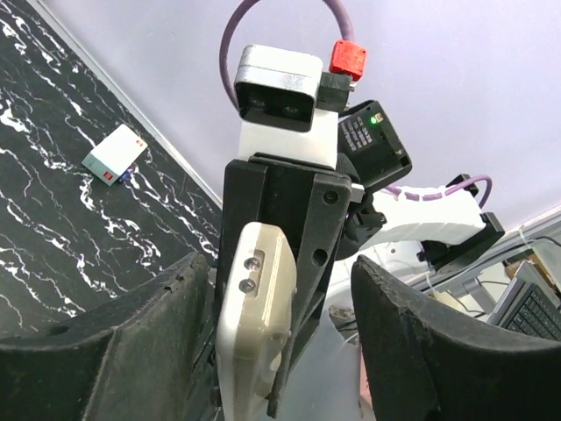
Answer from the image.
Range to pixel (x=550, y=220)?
Around 71.0 centimeters.

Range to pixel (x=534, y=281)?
Around 73.0 centimeters.

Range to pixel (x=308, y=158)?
Around 22.0 centimeters.

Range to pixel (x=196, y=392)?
Around 53.2 centimeters.

